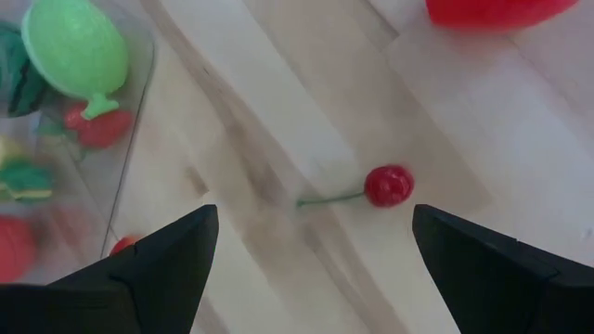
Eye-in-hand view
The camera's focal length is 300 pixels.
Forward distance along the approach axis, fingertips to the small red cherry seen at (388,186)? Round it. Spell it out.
four centimetres
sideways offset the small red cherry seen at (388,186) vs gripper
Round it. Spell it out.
right three centimetres
